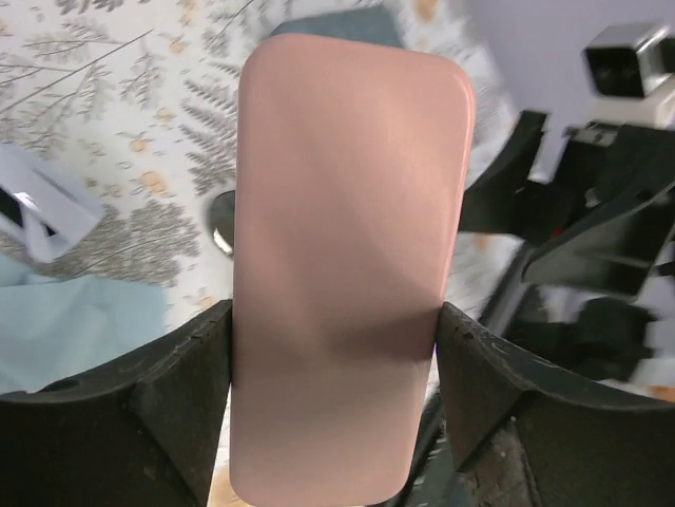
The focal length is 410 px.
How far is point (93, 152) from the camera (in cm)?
26.4
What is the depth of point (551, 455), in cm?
6.5
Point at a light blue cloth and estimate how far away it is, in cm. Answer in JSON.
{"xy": [64, 327], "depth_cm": 24.2}
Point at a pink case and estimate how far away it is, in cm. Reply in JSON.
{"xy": [354, 129], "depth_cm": 11.9}
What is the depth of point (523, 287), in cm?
57.7
